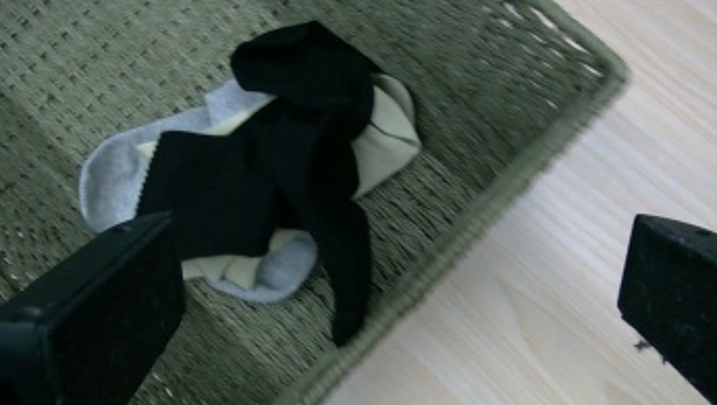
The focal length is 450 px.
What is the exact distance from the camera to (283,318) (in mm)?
276

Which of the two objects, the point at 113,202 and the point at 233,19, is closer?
the point at 113,202

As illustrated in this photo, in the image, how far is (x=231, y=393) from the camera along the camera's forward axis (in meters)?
0.271

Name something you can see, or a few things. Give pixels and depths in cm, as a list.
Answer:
- socks (264, 158): 24.4 cm

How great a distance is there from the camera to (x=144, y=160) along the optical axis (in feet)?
0.881

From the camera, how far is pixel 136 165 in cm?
28.6

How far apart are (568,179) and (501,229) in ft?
0.175

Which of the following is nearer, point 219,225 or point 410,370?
point 219,225

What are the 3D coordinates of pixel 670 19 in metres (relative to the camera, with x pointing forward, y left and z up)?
(0.293, -0.205, 0.120)

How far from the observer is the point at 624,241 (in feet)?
0.906

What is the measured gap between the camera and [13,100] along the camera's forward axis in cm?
30.8

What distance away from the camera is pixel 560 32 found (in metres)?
0.177

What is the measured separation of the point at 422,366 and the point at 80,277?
0.790 ft

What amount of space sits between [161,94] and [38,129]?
0.287 feet

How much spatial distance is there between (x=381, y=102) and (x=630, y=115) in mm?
161

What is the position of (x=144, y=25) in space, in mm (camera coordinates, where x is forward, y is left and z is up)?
(311, 148, 122)

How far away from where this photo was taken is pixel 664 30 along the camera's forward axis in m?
0.292

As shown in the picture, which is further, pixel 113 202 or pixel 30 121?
pixel 30 121
